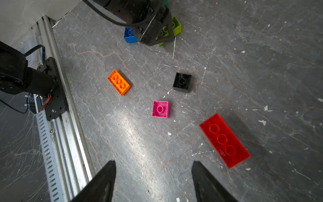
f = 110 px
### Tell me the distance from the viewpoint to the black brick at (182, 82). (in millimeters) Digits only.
238

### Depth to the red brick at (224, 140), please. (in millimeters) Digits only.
160

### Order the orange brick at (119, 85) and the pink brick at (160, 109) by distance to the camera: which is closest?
pink brick

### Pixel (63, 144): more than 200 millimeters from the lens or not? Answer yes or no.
yes

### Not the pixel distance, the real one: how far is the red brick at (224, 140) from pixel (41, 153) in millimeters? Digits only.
448

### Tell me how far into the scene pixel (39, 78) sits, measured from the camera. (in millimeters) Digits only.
300

